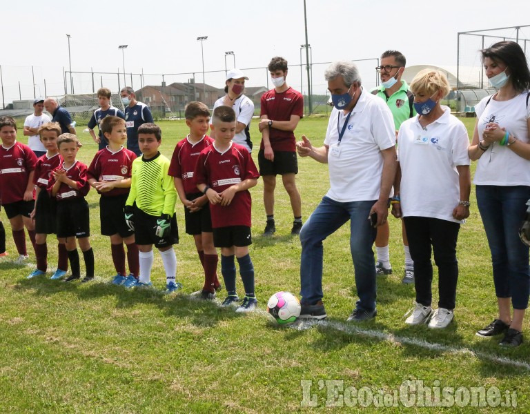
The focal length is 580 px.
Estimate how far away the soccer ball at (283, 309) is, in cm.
469.5
